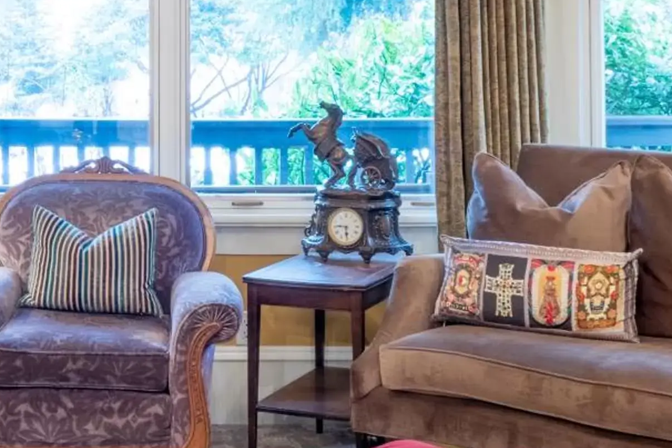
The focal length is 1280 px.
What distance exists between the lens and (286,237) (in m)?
4.66

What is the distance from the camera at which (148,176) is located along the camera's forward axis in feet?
14.0

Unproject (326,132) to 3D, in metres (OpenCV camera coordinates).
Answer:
(-0.03, -0.30, 4.26)

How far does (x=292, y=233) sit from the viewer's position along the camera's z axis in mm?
4658

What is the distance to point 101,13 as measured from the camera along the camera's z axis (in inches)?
183

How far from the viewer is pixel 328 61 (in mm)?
4757

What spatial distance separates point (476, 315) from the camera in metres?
3.73

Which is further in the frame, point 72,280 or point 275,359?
point 275,359

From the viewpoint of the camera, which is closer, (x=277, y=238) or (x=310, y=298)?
(x=310, y=298)

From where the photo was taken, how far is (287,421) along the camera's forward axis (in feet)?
15.2

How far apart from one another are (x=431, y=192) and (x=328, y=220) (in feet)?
2.12

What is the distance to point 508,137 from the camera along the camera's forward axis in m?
4.54

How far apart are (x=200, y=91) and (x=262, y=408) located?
4.18 ft

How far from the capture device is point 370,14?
15.6ft

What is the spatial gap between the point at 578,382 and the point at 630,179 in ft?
2.58

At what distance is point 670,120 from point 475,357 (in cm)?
165

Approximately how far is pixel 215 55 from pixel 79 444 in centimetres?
169

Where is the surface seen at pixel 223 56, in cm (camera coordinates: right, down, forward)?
(-41, -62, 471)

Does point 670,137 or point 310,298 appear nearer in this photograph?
point 310,298

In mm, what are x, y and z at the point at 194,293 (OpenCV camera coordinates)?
(-403, 199, 3649)

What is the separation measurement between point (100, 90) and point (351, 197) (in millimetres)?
1098
